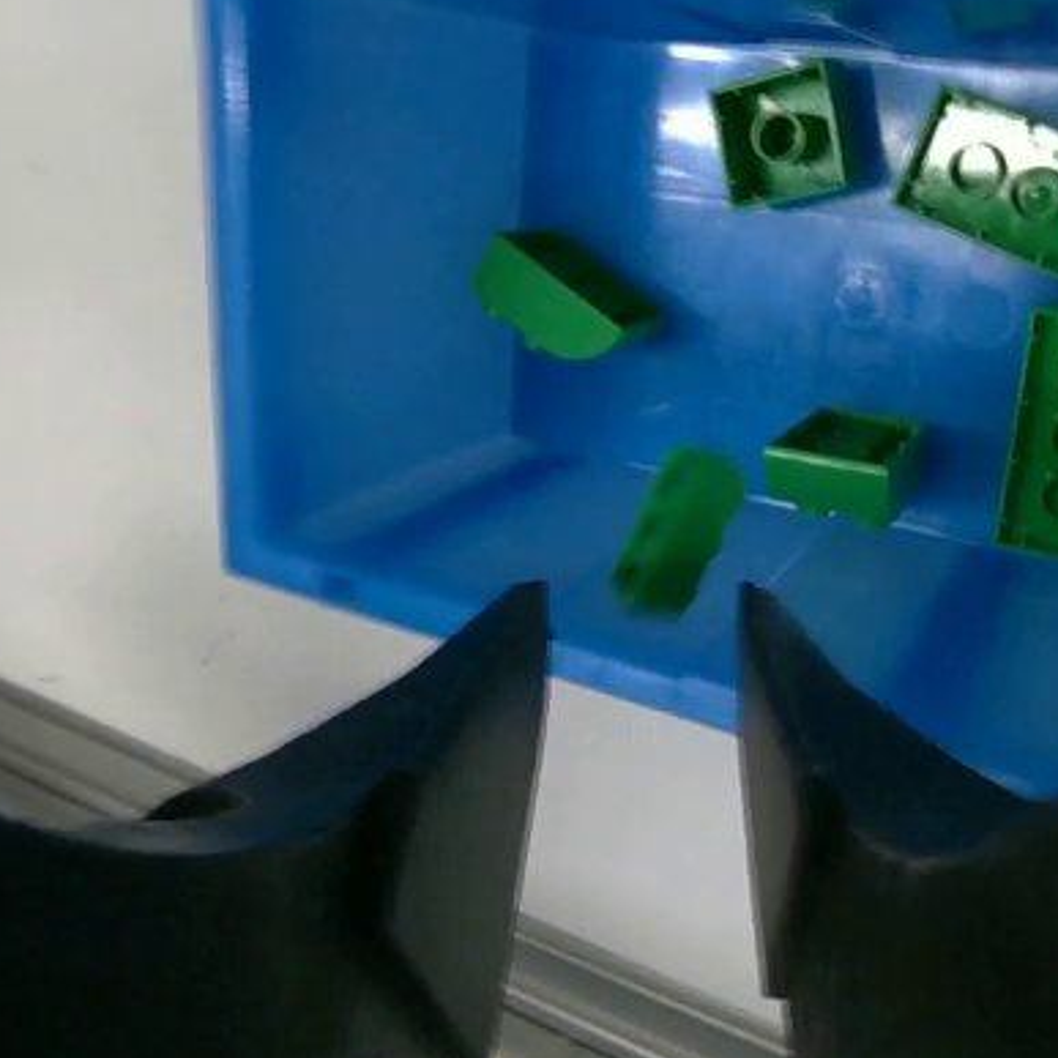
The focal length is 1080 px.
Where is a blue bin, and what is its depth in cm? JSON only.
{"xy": [441, 77], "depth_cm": 27.9}
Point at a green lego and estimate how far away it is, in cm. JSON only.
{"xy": [999, 179], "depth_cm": 26.2}
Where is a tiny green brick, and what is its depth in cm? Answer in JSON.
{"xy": [785, 138], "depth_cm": 28.0}
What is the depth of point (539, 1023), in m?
0.424
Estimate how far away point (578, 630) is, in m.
0.237
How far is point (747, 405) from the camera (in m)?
0.315
